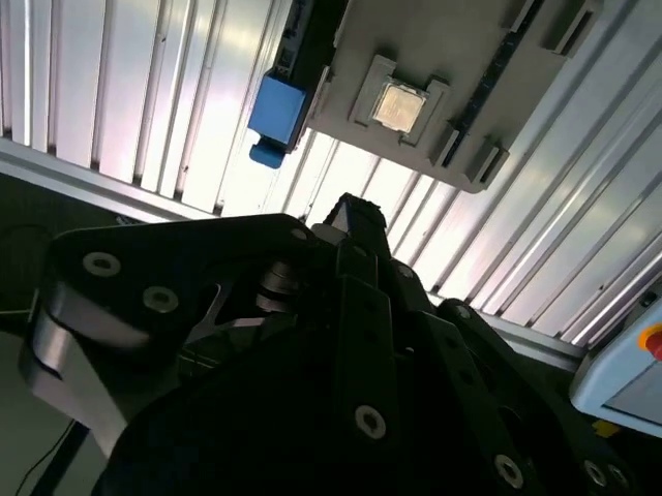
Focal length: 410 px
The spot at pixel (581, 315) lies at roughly 45 centimeters from the camera.
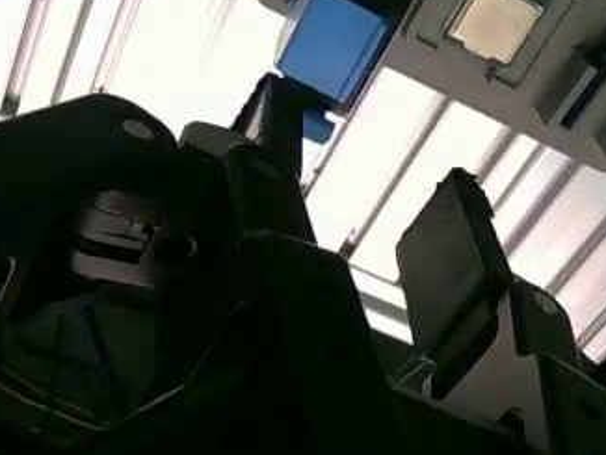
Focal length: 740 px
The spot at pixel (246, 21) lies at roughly 36 centimeters from the camera.
